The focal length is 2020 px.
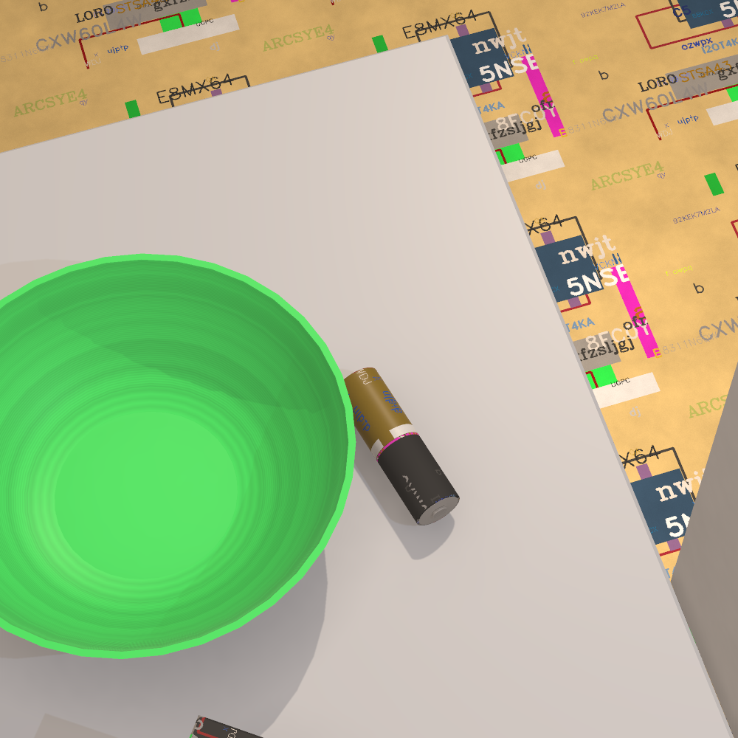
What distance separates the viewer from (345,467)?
2.648ft

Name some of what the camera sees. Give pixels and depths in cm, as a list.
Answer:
- battery (399, 449): 84.4 cm

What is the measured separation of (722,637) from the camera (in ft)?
5.53

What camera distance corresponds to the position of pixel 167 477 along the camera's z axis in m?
0.86

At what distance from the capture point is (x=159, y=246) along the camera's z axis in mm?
916

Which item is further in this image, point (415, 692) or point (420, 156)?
point (420, 156)

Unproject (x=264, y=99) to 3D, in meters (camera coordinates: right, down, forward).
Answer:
(-0.049, -0.127, 0.953)

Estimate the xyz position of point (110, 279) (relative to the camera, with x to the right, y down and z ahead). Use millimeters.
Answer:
(-110, -38, 858)

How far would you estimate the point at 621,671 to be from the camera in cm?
81.8

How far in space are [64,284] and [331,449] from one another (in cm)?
13.6

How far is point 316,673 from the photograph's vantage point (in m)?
0.82

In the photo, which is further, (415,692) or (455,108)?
(455,108)

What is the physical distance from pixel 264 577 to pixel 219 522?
1.71 inches

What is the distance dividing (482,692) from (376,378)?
0.14 meters

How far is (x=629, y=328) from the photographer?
193.1cm

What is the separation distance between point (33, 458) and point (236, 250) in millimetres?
135

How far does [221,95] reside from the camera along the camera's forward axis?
3.130 feet

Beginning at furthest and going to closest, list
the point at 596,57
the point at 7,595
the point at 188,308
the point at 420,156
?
the point at 596,57, the point at 420,156, the point at 188,308, the point at 7,595
